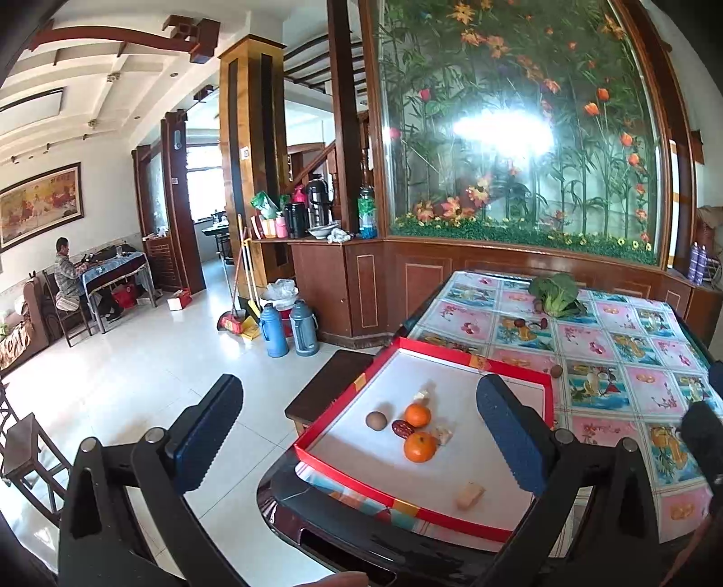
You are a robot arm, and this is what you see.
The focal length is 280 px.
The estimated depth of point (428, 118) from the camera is 50.2 in.
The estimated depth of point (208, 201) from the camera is 161.9 in.
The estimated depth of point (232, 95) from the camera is 64.0 in.
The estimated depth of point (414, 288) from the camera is 63.4 in.
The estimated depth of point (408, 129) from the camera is 53.4 in.
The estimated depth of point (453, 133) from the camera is 49.2 in.
